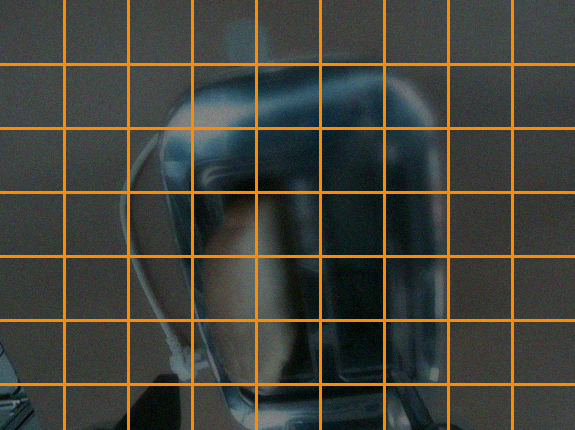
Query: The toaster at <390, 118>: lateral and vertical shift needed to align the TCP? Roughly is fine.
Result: right: 5 centimetres, up: 12 centimetres
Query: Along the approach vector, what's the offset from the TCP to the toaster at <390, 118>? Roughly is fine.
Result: approximately 4 centimetres
